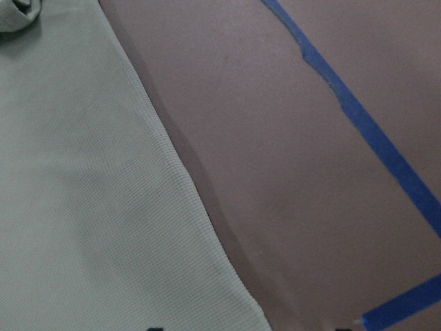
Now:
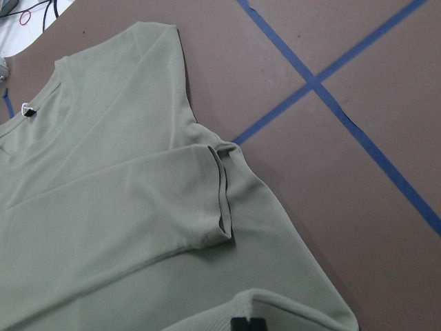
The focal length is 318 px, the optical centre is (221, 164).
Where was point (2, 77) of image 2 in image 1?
out of view
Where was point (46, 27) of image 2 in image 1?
out of view
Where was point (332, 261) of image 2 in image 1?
[135, 30]
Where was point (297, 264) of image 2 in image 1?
[97, 39]
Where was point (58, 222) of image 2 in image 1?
out of view
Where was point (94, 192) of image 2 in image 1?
out of view
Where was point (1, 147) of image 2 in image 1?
out of view
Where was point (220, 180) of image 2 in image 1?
out of view
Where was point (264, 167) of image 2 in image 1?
out of view
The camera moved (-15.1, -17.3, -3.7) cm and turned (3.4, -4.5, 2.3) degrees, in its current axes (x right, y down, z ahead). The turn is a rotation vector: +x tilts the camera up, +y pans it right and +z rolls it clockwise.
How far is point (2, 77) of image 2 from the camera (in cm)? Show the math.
Same point in image 1: out of view, so can't triangulate
Estimated depth ≈ 55.5 cm
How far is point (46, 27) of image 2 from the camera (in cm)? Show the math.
Same point in image 1: out of view, so can't triangulate
Estimated depth ≈ 58.5 cm
